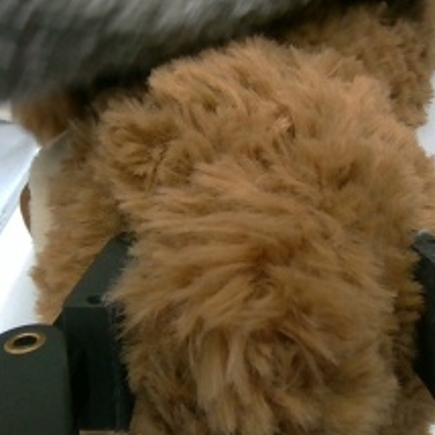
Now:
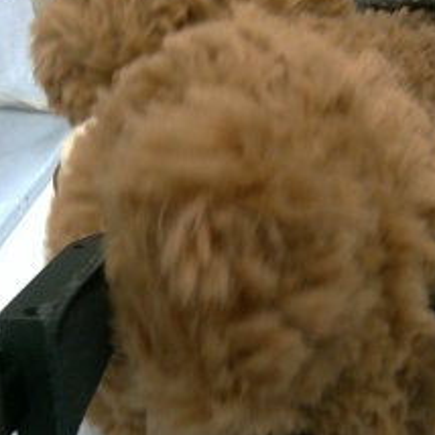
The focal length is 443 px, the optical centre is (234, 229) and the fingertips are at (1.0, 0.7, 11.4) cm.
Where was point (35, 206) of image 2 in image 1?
[13, 217]
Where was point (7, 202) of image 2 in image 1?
out of view
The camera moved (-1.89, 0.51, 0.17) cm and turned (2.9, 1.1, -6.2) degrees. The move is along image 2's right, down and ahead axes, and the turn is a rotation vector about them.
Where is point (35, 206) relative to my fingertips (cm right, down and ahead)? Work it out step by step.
Same point in image 1: (13, 217)
Lens distortion: small
With the camera's turn undone = (13, 217) rotated by (-2.9, -1.1, 6.2) degrees = (4, 215)
Disparity in x = 4 − 35 = -31 px
Pixels from centre = 4 − 234 = -230 px
Depth = (focal length × move right − pixels from centre × move ahead) ÷ disparity = (443 × (-1.89) − (-230) × 0.17) ÷ (-31) = (-837.27 − (-39.1)) ÷ (-31) = -798.17 ÷ (-31) = 25.7 cm
Right of the camera = (x − centre x) × depth ÷ focal length = (35 − 234) × 25.7 ÷ 443 = -11.5 cm
Down from the camera = (y − centre y) × depth ÷ focal length = (206 − 229) × 25.7 ÷ 443 = -1.3 cm
Offset = (right, down, depth) − fingertips = (-11.5, -1.3, 25.7) − (1.0, 0.7, 11.4) = (-12.5, -2.0, 14.3) cm
Would the fingertips close on that exact spot? no
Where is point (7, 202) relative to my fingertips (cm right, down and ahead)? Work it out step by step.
Same point in image 1: out of view, so can't triangulate
Estimated depth ≈ 26.0 cm
Right of the camera = (x − centre x) × depth ÷ focal length = (7 − 234) × 26.0 ÷ 443 = -13.3 cm
Down from the camera = (y − centre y) × depth ÷ focal length = (202 − 229) × 26.0 ÷ 443 = -1.6 cm
Offset = (right, down, depth) − fingertips = (-13.3, -1.6, 26.0) − (1.0, 0.7, 11.4) = (-14.3, -2.3, 14.6) cm
Would the fingertips close on that exact spot? no
